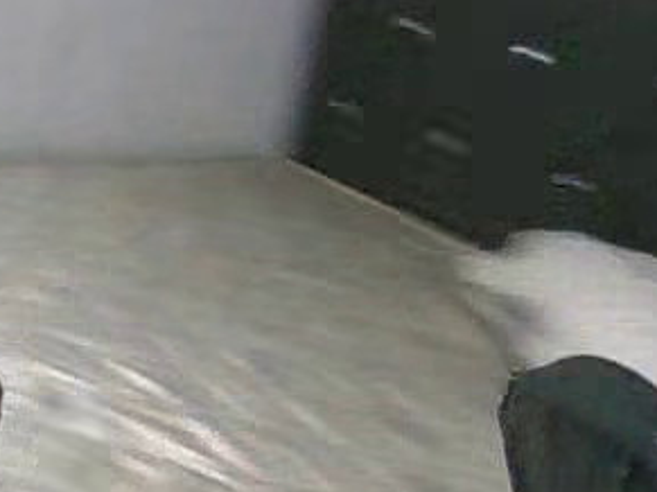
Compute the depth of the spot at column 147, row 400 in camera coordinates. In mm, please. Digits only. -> 882
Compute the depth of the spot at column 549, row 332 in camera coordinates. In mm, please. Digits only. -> 1084
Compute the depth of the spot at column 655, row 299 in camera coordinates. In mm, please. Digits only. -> 1126
